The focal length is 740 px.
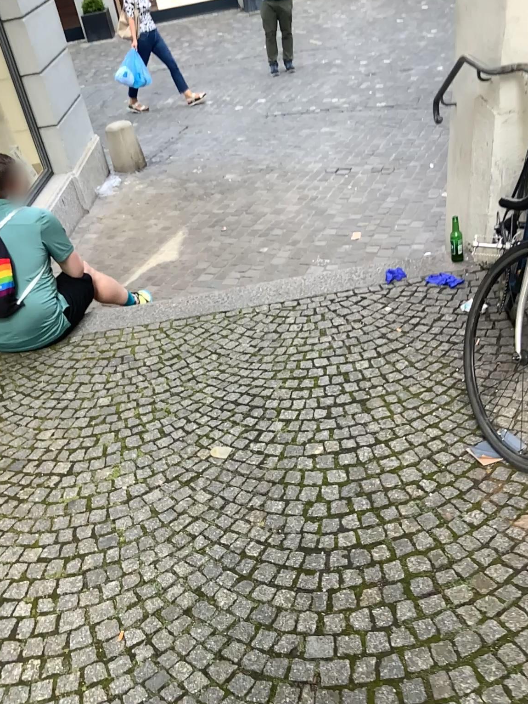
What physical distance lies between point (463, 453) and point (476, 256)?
4.47 ft

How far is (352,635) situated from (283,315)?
1.84 meters

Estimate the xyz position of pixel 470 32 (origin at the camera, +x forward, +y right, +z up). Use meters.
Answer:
(3.42, 0.95, 1.47)

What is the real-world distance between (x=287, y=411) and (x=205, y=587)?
2.78 ft

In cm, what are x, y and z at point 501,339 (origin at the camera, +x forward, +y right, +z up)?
(280, 90, 5)

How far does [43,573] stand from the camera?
2.15m

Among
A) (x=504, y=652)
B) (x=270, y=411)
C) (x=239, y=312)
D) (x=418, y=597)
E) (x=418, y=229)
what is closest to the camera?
(x=504, y=652)

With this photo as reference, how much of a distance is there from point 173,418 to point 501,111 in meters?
1.84

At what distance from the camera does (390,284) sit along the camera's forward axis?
11.4 ft

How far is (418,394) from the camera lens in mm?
2622

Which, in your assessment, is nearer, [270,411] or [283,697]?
[283,697]

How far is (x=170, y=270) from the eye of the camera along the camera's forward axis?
4.91m

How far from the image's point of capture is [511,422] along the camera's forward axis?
2364 mm

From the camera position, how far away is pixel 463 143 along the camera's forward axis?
3637 millimetres

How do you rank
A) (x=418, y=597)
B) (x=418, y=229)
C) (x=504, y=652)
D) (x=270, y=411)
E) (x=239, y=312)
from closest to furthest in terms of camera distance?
(x=504, y=652), (x=418, y=597), (x=270, y=411), (x=239, y=312), (x=418, y=229)

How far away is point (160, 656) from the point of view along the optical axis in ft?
6.00

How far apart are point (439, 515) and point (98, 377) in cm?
168

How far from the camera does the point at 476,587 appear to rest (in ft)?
6.02

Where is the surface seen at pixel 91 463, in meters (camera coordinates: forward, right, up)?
(2.61, -0.61, -0.40)

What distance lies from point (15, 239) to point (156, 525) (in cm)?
170

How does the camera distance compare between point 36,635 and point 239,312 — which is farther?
point 239,312

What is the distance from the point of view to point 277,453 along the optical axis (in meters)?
2.49

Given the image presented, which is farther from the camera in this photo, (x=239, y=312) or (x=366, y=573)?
(x=239, y=312)
